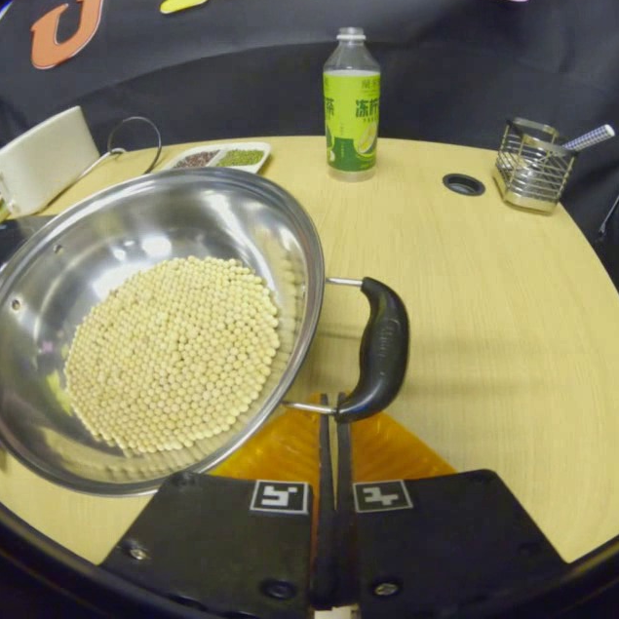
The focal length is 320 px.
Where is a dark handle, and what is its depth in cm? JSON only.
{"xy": [384, 342], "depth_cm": 12.3}
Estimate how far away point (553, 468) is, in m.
0.120
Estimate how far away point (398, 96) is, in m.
0.508
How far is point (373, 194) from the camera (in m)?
0.346
